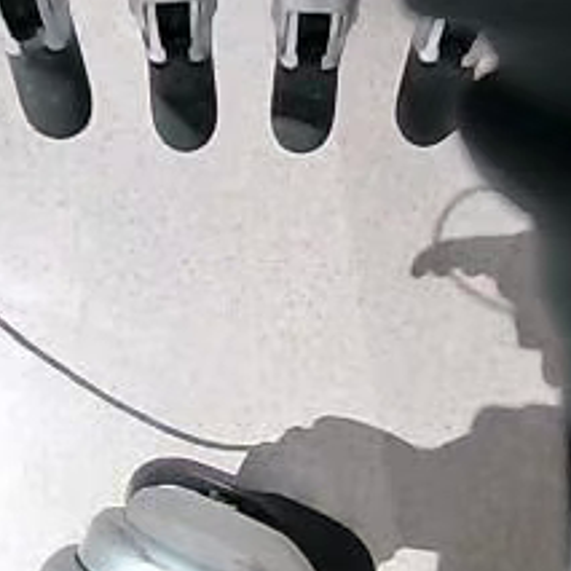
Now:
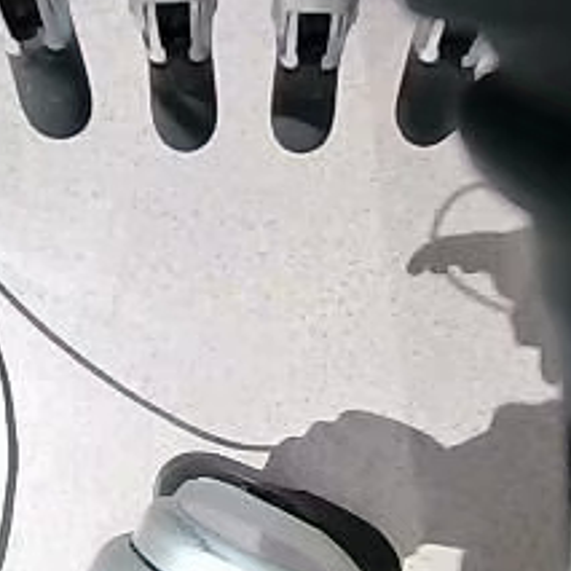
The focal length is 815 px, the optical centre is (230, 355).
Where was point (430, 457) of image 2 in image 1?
[406, 460]
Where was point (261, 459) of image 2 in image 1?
[235, 464]
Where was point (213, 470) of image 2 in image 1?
[179, 476]
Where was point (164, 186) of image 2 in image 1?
[131, 193]
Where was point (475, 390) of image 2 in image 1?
[455, 393]
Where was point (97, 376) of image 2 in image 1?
[66, 384]
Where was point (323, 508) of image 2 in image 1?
[293, 510]
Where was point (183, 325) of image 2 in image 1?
[151, 331]
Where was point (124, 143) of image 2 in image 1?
[88, 151]
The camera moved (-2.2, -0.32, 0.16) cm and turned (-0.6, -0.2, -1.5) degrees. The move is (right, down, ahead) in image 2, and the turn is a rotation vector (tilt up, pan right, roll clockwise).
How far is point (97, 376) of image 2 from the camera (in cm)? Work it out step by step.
Same point in image 1: (66, 384)
Lens distortion: small
Corrected for the turn = (66, 384) rotated by (0.6, 0.2, 1.5) degrees = (68, 371)
Disparity in x = 68 − 97 = -29 px
Pixels from centre = 68 − 230 = -162 px
Depth = (focal length × move right − pixels from centre × move ahead) / disparity = (815 × (-2.2) − (-162) × 0.16) / (-29) = (-1793 − (-25.92)) / (-29) = -1767.08 / (-29) = 60.9 cm
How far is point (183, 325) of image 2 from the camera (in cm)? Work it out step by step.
Same point in image 1: (151, 331)
Lens distortion: small
Corrected for the turn = (151, 331) rotated by (0.6, 0.2, 1.5) degrees = (155, 320)
Disparity in x = 155 − 183 = -28 px
Pixels from centre = 155 − 230 = -75 px
Depth = (focal length × move right − pixels from centre × move ahead) / disparity = (815 × (-2.2) − (-75) × 0.16) / (-28) = (-1793 − (-12)) / (-28) = -1781 / (-28) = 63.6 cm
